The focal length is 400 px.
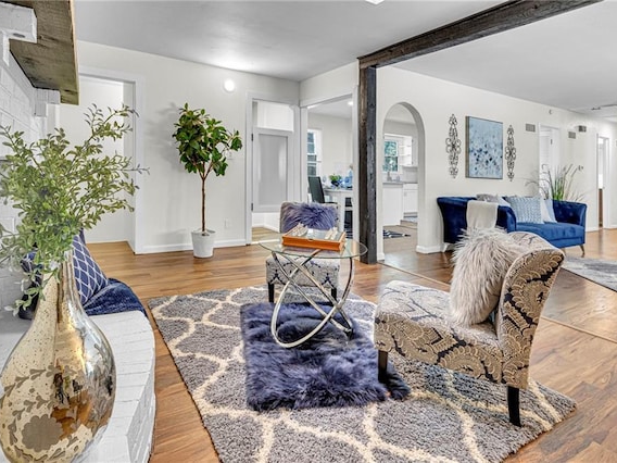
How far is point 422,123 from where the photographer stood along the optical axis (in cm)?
553

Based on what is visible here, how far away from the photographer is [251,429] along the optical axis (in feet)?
5.15

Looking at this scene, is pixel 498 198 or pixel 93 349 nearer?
pixel 93 349

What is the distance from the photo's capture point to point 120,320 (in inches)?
70.0

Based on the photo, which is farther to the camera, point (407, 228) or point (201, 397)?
point (407, 228)

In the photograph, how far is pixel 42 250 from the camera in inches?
33.8

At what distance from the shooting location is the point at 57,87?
223cm

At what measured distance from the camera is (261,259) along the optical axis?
4.91 metres

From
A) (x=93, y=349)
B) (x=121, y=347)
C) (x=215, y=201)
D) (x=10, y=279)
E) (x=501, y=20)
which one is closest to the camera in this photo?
(x=93, y=349)

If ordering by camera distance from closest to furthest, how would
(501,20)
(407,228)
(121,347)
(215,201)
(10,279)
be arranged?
(121,347)
(10,279)
(501,20)
(215,201)
(407,228)

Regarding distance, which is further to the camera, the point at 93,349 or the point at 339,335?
the point at 339,335

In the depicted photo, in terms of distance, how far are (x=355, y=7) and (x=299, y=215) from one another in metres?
1.83

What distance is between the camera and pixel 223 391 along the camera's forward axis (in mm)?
1842

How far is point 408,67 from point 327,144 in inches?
155

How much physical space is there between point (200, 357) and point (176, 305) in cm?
96

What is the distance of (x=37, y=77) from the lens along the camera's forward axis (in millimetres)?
1962

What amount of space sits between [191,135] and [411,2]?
2.77 m

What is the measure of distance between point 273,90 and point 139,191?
2.41m

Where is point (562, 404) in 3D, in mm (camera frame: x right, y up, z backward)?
(1137, -778, -1827)

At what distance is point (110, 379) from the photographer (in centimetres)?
100

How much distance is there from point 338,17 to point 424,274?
2.69 meters

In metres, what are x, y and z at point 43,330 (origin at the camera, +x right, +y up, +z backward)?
(-0.61, -0.23, -0.90)

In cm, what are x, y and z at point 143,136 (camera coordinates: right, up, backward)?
(-204, 118, -489)
